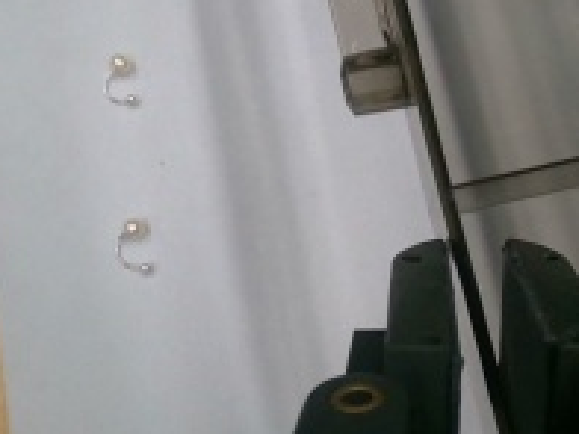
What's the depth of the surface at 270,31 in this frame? 8.3 inches.
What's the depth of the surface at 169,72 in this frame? 8.3 inches.
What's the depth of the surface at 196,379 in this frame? 7.4 inches.
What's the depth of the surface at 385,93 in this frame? 3.8 inches.
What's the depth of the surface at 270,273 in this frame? 7.6 inches.
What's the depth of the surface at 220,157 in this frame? 8.0 inches.
